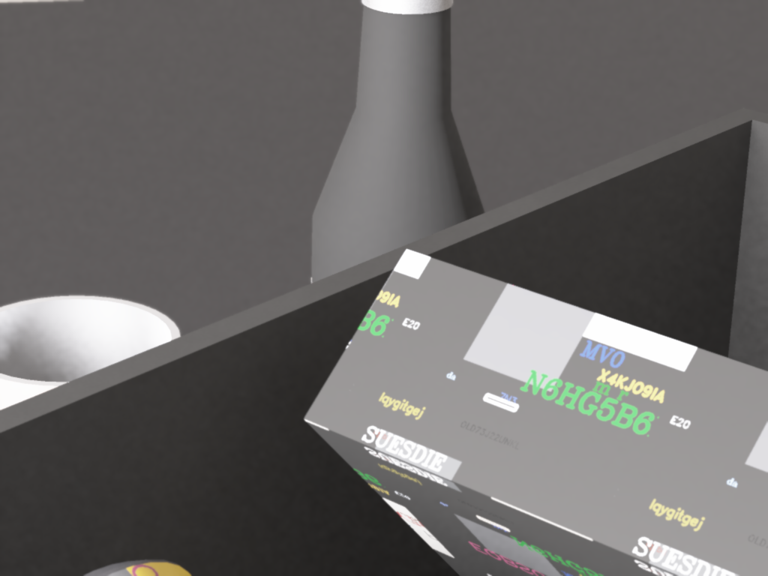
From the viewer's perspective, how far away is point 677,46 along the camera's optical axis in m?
4.780

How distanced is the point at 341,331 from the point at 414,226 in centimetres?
11.7

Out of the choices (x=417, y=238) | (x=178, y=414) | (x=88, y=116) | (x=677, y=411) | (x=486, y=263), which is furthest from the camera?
(x=88, y=116)

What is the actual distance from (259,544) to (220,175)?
3329 millimetres

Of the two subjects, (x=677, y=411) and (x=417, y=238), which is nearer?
(x=677, y=411)

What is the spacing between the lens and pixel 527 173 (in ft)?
12.917

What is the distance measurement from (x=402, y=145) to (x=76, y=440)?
21.3 centimetres

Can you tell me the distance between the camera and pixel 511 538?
0.508m

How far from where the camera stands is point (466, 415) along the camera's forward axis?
0.494 m

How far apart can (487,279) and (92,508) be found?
0.113m

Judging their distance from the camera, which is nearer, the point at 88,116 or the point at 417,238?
the point at 417,238

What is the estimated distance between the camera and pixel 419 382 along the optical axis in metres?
0.505

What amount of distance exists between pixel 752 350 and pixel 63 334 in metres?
0.245

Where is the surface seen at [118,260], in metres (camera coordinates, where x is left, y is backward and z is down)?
(0.444, -3.472, -0.046)

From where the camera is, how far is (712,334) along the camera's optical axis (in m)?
0.740

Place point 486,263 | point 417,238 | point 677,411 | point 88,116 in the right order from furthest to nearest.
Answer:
point 88,116, point 417,238, point 486,263, point 677,411

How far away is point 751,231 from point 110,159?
3.285m

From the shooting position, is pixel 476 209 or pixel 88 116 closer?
pixel 476 209

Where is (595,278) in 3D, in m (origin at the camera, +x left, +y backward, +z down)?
(-0.068, -0.668, -0.003)

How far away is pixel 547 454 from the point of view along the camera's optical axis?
479mm

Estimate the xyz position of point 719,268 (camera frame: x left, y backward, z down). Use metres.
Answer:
(-0.118, -0.730, -0.007)

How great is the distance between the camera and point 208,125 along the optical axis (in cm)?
414.9

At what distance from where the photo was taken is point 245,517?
0.562 metres
